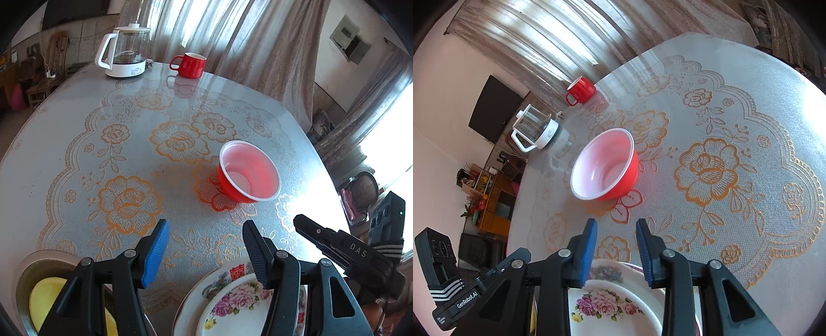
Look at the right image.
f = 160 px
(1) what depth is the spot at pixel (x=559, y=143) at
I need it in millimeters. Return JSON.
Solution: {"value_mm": 503}
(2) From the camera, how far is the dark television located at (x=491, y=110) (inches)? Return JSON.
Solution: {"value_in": 59.1}
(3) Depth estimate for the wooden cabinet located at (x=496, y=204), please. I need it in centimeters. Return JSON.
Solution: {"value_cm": 216.6}
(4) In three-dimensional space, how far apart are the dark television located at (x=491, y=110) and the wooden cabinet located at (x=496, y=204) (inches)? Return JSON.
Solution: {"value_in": 62.1}
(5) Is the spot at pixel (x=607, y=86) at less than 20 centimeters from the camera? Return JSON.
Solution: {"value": false}
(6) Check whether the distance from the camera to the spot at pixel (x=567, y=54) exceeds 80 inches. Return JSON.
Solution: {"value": false}
